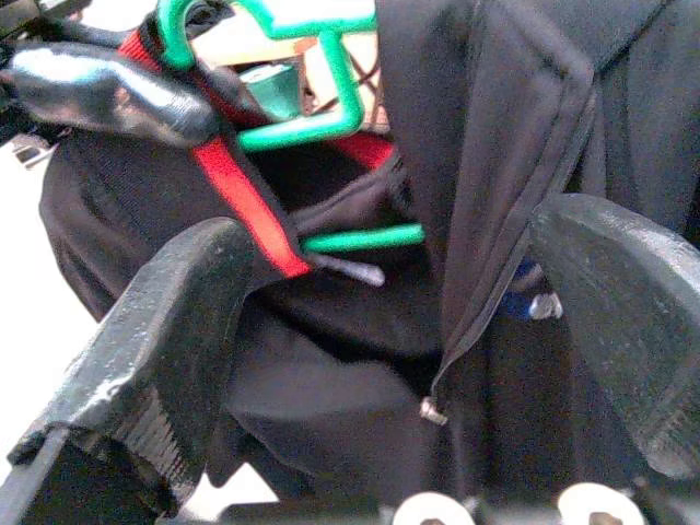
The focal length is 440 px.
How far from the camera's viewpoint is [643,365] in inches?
2.75

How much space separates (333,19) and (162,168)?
3.47 inches

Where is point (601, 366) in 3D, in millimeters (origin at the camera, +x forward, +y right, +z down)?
(81, 47, 20)

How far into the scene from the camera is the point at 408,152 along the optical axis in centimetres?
15.4

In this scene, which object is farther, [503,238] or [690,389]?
[503,238]

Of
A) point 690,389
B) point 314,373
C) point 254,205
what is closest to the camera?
point 690,389

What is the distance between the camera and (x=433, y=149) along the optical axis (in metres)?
0.15

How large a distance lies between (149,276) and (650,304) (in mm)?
78

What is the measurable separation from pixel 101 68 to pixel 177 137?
0.03 metres

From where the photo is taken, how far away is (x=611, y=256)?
0.243 feet

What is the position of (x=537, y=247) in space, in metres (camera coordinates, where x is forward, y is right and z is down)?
(0.099, 0.043, -0.003)

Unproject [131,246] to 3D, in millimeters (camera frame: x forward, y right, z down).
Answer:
(187, -93, -5)

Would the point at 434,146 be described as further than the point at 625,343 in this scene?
Yes

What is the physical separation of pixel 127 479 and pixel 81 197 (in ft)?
0.51

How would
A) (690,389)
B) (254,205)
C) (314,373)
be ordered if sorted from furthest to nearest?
(314,373), (254,205), (690,389)

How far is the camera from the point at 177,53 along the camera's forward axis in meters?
0.14

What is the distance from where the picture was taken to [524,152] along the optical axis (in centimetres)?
13.1

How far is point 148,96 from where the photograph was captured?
14.0cm

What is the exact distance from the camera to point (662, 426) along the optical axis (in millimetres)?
67

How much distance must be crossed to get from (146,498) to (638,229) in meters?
0.09

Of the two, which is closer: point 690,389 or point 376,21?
point 690,389

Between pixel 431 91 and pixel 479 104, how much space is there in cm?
1.6

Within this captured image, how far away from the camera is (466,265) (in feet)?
0.53
